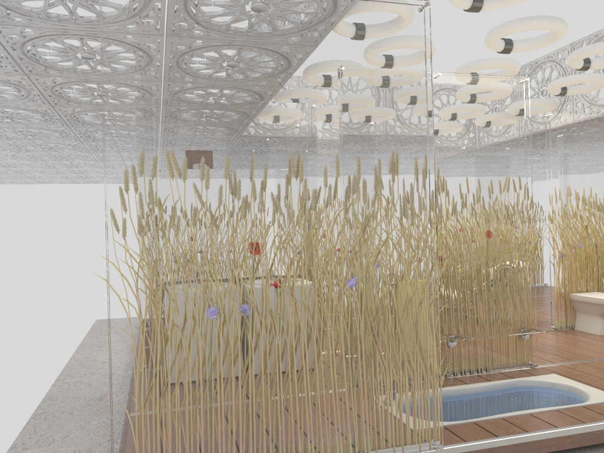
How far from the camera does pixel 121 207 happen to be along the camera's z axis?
2.56m

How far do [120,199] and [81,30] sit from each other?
193cm

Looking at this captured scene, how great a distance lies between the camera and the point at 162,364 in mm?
2600

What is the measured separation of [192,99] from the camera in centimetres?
266

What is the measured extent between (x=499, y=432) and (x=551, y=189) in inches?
152

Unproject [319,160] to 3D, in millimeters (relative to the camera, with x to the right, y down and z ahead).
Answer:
(97, -360, 2835)

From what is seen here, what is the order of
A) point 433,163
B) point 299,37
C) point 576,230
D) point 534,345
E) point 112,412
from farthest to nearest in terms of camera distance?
point 576,230 > point 534,345 > point 433,163 > point 299,37 > point 112,412

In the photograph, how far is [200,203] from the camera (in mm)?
2661

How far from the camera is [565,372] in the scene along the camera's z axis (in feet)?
14.8

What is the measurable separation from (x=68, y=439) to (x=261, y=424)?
188 centimetres

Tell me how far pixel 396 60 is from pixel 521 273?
2581 millimetres

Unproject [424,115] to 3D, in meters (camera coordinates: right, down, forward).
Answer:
(0.70, -0.64, 3.01)

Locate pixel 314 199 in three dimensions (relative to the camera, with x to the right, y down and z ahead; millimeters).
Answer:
(68, -148, 2825)

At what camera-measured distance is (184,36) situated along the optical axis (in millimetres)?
2648

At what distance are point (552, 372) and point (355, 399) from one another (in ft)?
8.28

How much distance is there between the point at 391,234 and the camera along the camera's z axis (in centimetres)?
294

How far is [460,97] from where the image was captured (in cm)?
450

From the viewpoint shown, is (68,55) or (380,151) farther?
(68,55)

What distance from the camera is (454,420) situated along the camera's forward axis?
3609 millimetres

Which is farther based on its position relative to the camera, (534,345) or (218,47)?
(534,345)

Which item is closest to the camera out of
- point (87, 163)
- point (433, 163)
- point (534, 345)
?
point (433, 163)

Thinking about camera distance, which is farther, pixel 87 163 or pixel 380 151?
pixel 87 163

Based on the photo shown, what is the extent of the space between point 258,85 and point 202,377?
60.3 inches
